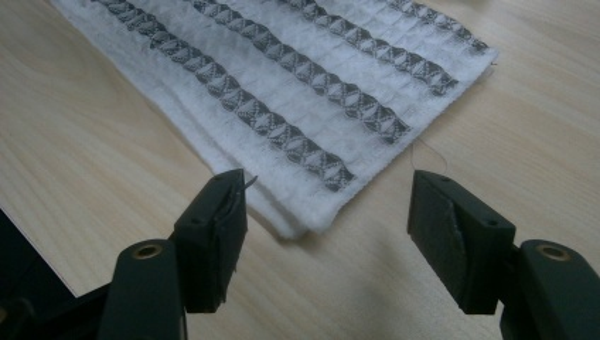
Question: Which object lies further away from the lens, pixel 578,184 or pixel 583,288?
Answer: Pixel 578,184

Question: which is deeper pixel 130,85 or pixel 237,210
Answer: Pixel 130,85

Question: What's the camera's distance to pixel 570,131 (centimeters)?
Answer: Roughly 14.4 cm

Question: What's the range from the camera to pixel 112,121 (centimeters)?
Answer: Roughly 14.7 cm

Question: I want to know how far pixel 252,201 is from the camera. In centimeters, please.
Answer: Roughly 12.7 cm

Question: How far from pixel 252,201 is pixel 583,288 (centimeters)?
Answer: Roughly 10.1 cm

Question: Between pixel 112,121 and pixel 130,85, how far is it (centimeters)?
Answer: Roughly 2.3 cm

